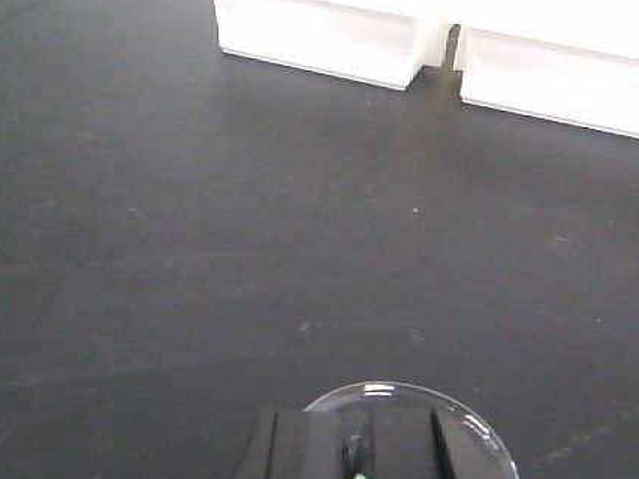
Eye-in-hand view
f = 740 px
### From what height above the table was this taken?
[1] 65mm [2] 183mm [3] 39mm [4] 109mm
[2]

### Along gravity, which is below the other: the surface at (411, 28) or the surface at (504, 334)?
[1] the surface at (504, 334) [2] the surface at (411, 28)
[1]

